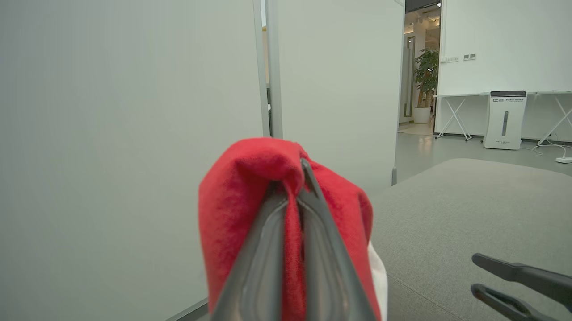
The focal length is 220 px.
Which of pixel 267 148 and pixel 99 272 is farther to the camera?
pixel 99 272

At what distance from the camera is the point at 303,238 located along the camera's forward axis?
0.07 metres

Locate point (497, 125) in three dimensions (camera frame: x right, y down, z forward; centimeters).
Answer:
(267.2, -36.2, 266.9)

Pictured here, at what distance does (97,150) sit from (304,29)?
0.75 meters

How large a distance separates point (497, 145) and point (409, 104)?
73.96 inches

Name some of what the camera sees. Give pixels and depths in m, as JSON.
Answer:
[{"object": "potted plant", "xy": [427, 67], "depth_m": 3.942}]

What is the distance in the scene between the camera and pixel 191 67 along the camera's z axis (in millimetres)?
580

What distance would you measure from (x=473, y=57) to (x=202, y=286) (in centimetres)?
405.8

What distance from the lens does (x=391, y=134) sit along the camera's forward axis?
4.452 feet

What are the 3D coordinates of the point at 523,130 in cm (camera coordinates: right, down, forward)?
(318.0, -32.4, 277.8)

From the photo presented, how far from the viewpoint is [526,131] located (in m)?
2.76

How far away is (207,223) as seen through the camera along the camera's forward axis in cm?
7.6

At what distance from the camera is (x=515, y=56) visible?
2606mm

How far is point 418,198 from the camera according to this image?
674 mm

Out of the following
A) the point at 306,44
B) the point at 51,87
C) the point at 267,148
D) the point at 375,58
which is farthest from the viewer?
the point at 375,58

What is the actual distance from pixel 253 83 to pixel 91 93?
414mm

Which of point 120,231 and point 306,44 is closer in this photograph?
point 120,231

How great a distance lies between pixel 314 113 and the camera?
2.954ft
